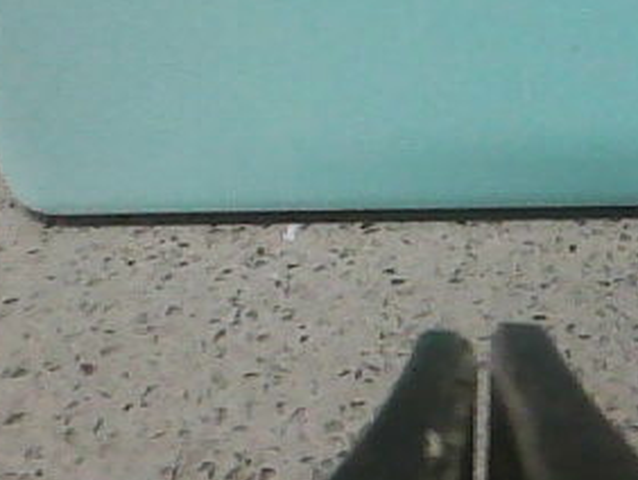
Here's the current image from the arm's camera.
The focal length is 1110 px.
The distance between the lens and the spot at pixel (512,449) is 3in.
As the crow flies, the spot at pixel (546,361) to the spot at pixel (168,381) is 4in.
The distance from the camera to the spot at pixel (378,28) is 7in.
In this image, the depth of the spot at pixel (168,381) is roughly 8in.
